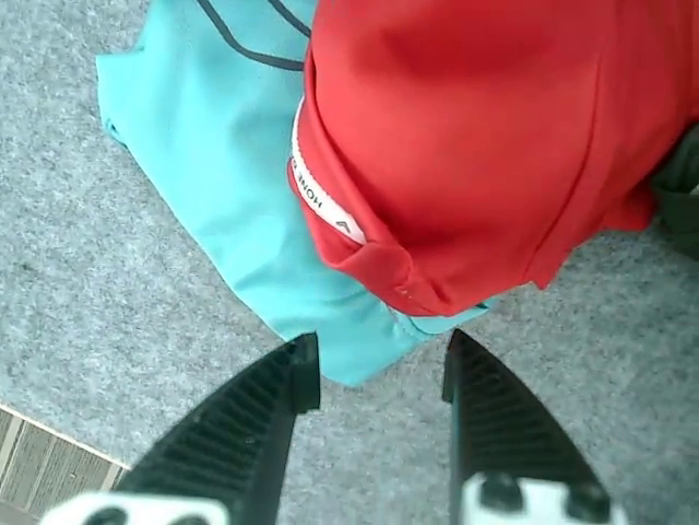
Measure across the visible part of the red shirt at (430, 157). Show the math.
Real span ≈ 12.6 cm
Opposite edges: (293, 157), (661, 157)
Span in the image = 661 - 293 = 368 px
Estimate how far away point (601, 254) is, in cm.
21.1
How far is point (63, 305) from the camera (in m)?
0.236
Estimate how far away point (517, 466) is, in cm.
8.2
